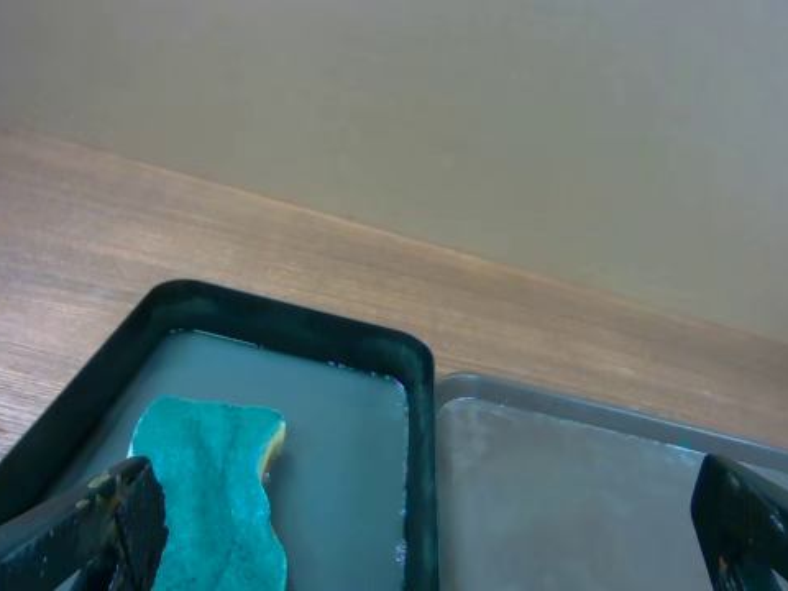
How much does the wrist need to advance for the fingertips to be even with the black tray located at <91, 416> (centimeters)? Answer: About 14.7 centimeters
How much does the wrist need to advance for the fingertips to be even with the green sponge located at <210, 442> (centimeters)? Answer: About 13.1 centimeters
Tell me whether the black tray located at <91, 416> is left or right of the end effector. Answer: Left
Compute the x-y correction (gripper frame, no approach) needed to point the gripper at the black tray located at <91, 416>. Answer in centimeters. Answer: Left by 17.4 centimeters, down by 10.4 centimeters
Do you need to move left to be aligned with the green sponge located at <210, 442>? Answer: Yes
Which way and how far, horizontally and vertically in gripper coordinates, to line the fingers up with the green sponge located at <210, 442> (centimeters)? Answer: Left by 10.6 centimeters, down by 10.6 centimeters
